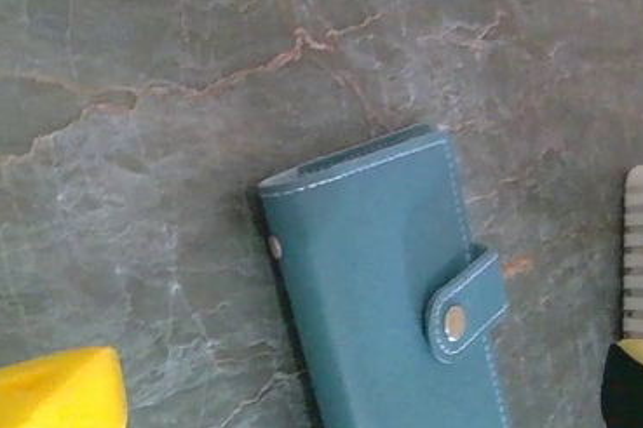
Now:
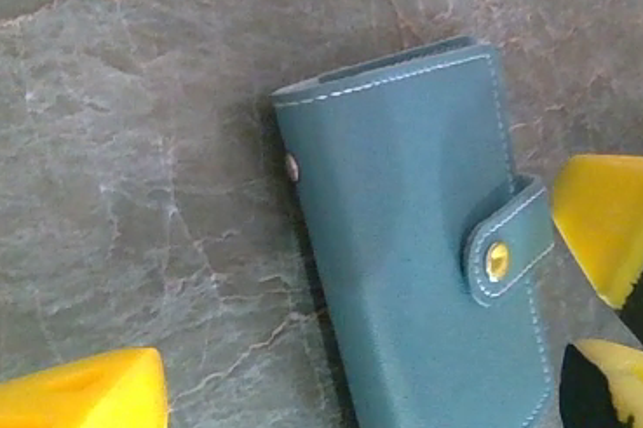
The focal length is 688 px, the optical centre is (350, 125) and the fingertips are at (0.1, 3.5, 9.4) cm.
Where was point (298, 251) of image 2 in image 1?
[282, 318]
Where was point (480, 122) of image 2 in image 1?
[438, 200]
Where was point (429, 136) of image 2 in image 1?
[393, 214]
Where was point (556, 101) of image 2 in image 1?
[510, 174]
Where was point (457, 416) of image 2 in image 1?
out of view
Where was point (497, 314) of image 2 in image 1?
[457, 369]
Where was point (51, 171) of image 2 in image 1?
[77, 258]
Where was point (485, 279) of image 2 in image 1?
[445, 339]
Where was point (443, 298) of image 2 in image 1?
[407, 356]
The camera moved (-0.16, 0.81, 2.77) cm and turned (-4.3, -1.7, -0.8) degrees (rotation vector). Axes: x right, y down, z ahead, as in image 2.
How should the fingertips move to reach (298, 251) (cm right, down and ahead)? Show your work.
Same point in image 1: (282, 318)
Lens distortion: small
With the camera's turn undone = (282, 318) rotated by (4.3, 1.7, 0.8) degrees = (301, 262)
Parallax in y = 262 − 251 = 11 px
Pixels from centre = 262 − 125 = 137 px
Depth = (focal length × move down − pixels from centre × move ahead) / parallax = (688 × 0.81 − 137 × 2.77) / 11 = (557.28 − 379.49) / 11 = 177.79 / 11 = 16.2 cm
Right of the camera = (x − centre x) × depth / focal length = (298 − 350) × 16.2 / 688 = -1.2 cm
Down from the camera = (y − centre y) × depth / focal length = (251 − 125) × 16.2 / 688 = 3.0 cm
Offset = (right, down, depth) − fingertips = (-1.2, 3.0, 16.2) − (0.1, 3.5, 9.4) = (-1.3, -0.5, 6.8) cm
Would the fingertips close on that exact spot? no
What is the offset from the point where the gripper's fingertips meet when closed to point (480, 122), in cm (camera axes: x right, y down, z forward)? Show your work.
Same point in image 1: (438, 200)
Lens distortion: small
With the camera's turn undone = (438, 200) rotated by (4.3, 1.7, 0.8) degrees = (458, 150)
Parallax in y = 150 − 122 = 28 px
Pixels from centre = 150 − 125 = 25 px
Depth = (focal length × move down − pixels from centre × move ahead) / parallax = (688 × 0.81 − 25 × 2.77) / 28 = (557.28 − 69.25) / 28 = 488.03 / 28 = 17.4 cm
Right of the camera = (x − centre x) × depth / focal length = (480 − 350) × 17.4 / 688 = 3.3 cm
Down from the camera = (y − centre y) × depth / focal length = (122 − 125) × 17.4 / 688 = -0.1 cm
Offset = (right, down, depth) − fingertips = (3.3, -0.1, 17.4) − (0.1, 3.5, 9.4) = (3.2, -3.6, 8.0) cm
Would the fingertips close on that exact spot? no
